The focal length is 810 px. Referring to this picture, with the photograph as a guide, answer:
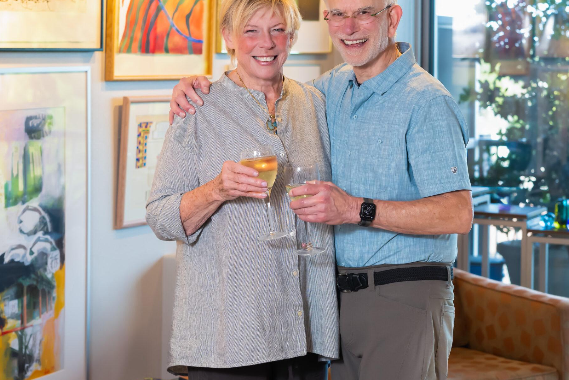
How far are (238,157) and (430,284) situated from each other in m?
0.53

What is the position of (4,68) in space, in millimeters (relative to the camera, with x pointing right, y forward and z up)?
(-848, 2461, 368)

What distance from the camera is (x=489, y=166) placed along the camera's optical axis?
4.63m

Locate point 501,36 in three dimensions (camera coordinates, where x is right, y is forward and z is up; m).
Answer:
(1.21, 4.52, 0.85)

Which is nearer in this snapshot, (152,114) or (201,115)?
(201,115)

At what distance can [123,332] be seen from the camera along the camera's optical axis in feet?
10.3

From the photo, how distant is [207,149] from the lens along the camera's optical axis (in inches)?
70.9

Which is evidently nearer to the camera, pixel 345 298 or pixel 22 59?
pixel 345 298

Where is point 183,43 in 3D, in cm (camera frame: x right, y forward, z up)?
(-41, 328, 59)

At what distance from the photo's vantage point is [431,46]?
4724 millimetres

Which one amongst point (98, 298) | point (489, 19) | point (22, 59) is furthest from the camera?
point (489, 19)

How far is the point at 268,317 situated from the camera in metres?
1.75

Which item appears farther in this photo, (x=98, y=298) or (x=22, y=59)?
(x=98, y=298)

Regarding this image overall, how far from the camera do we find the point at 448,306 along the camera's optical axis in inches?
74.4

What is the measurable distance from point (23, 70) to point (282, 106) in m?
1.05

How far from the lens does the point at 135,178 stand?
10.2ft

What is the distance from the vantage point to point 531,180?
4544 mm

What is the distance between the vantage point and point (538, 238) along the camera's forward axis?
423cm

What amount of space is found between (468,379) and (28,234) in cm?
172

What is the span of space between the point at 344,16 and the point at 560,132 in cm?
290

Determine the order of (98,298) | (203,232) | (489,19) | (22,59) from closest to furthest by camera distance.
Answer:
(203,232)
(22,59)
(98,298)
(489,19)

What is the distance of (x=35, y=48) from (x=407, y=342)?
4.90 feet

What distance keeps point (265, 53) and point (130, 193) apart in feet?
4.67
